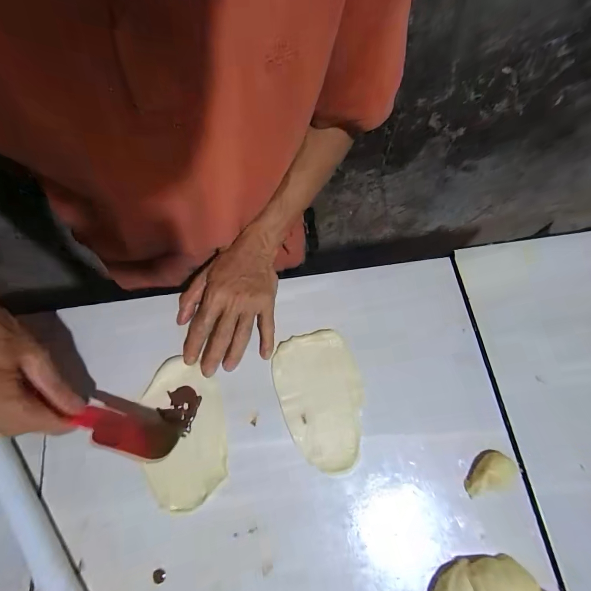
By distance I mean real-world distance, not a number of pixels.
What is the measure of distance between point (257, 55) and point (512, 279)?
40.9cm

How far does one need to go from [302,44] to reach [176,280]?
322 millimetres

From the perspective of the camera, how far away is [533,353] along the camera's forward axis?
39.2 cm

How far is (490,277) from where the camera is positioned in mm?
470

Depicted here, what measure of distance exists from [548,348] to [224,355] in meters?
0.376

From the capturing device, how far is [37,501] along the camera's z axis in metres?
0.314

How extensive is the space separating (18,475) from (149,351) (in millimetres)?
170

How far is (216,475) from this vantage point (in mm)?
334

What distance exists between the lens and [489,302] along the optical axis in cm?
46.7

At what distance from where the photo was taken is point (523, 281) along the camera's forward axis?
0.417m

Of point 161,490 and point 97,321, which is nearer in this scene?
point 161,490

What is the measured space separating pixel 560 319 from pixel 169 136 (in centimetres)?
44.6

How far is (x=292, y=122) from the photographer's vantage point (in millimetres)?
291

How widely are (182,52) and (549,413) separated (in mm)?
504

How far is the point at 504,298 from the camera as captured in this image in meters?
0.443

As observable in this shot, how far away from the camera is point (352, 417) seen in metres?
0.357

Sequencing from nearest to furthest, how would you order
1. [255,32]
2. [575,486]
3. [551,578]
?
[255,32], [551,578], [575,486]

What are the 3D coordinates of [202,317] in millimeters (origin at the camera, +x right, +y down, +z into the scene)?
(-103, 25, 351)

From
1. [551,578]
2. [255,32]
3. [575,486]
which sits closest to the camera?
[255,32]

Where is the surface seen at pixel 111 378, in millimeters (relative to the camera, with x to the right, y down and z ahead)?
(-223, 100, 386)

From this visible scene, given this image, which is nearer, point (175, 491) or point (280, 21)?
point (280, 21)

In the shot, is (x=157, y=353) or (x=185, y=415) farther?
(x=157, y=353)

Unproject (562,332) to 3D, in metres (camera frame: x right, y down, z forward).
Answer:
(0.302, 0.042, 0.362)
